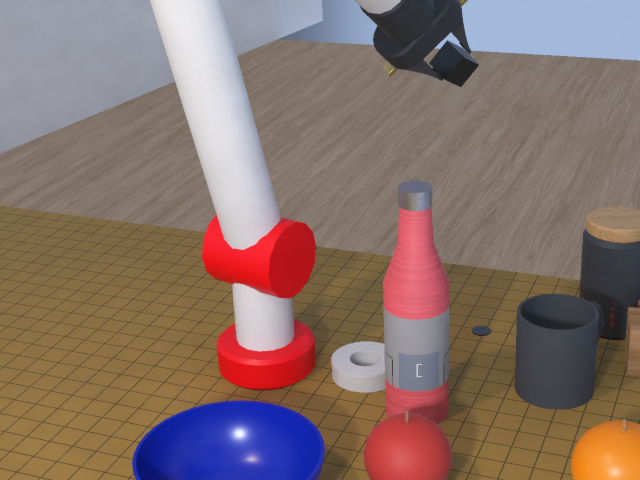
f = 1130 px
Question: Looking at this photo, what's the depth of the bottle at column 416, row 313?
Answer: 1.01 m.

Question: As seen in the photo, which lies farther from the camera: the cube at column 454, row 63 or the mug at column 557, row 354?
Answer: The cube.

Question: What distance is the spot at column 533, row 350 from the camera at?
Answer: 1.06 m.

Question: From where the camera sits, does the spot at column 316, row 143 lie nearer than the spot at column 625, row 377? True or false?
Answer: False.

Question: If you measured from the camera, would the spot at column 406, row 136 or the spot at column 122, row 442 be closer?
Answer: The spot at column 122, row 442.

Question: So how far is the cube at column 454, row 63 from the spot at column 122, row 442?
Answer: 0.60 m.

Question: The spot at column 61, row 33 closer than 2.9 m to the lens? True or false?
Answer: False.

Question: Say the depth of the spot at column 547, row 91.
Answer: 4.95 m.

